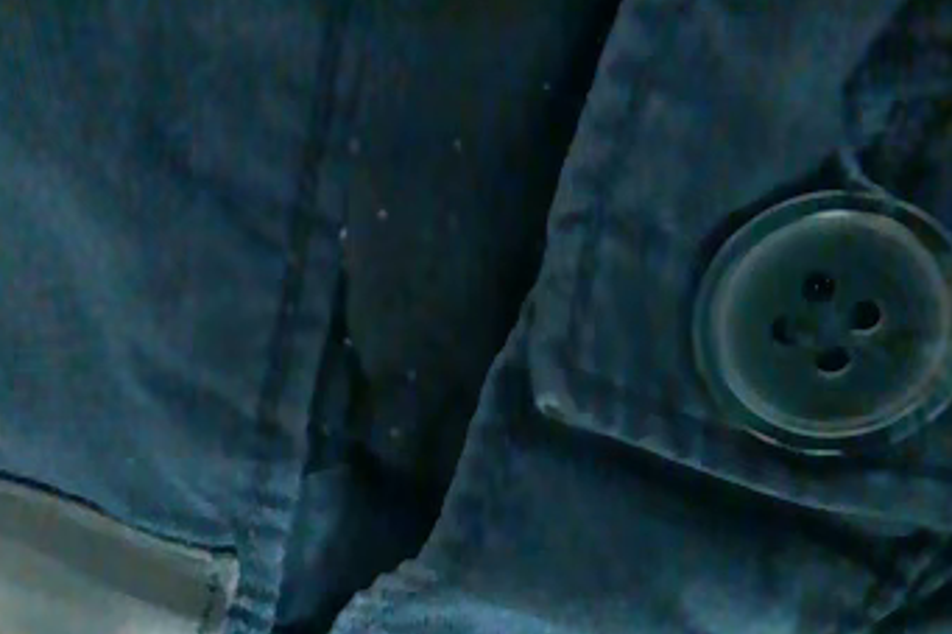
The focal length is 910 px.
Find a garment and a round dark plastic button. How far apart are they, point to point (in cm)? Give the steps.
Garment: pixel (280, 191), depth ≈ 6.8 cm
Round dark plastic button: pixel (838, 308), depth ≈ 6.5 cm
Gap across the image ≈ 4.2 cm
Depth gap = 6.8 - 6.5 = 0.3 cm
Straight-line distance = √(gap across the image² + depth gap²) = √(4.2² + 0.3²) = 4.2 cm
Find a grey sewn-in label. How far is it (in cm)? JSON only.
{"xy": [65, 607], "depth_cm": 8.4}
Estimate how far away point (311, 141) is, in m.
0.066
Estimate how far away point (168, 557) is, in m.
0.081
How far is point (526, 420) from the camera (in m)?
0.075
